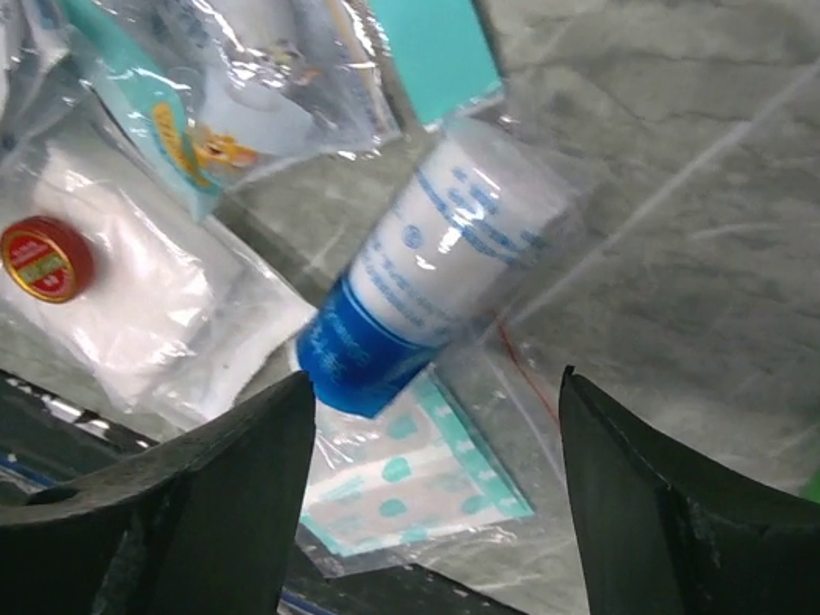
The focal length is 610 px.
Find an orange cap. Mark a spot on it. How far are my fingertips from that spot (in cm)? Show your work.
Where the fingertips would meet: pixel (436, 384), depth ≈ 14.9 cm
Orange cap: pixel (47, 257), depth ≈ 17.2 cm
Ahead = object depth - fingertip depth = 17.2 - 14.9 = 2.3 cm
Right of the fingertips ≈ -11.1 cm
Down from the fingertips ≈ -3.3 cm
Straight-line distance = √(ahead² + right² + down²) = √(2.3² + (-11.1)² + (-3.3)²) = 11.8 cm
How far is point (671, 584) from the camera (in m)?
0.068
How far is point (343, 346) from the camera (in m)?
0.150
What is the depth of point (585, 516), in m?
0.114
